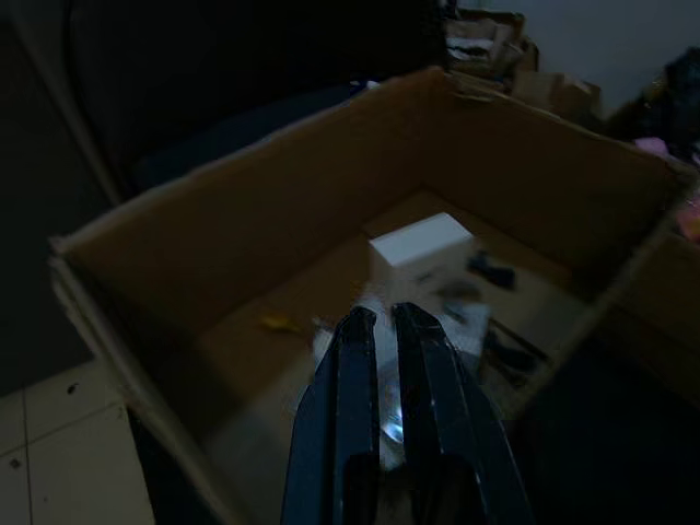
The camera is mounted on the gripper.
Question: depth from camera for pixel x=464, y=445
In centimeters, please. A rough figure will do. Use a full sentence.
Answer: The range from the camera to pixel x=464, y=445 is 7 centimeters.

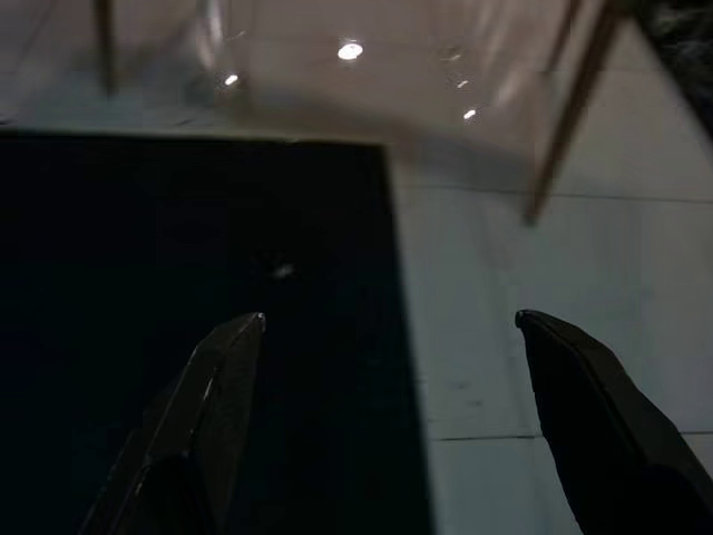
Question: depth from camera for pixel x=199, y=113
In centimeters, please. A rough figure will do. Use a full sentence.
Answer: The range from the camera to pixel x=199, y=113 is 105 centimeters.

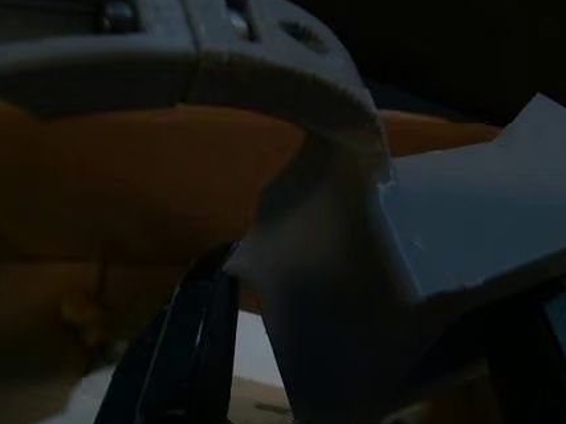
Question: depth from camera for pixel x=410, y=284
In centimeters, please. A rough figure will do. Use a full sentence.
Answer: The range from the camera to pixel x=410, y=284 is 6 centimeters.

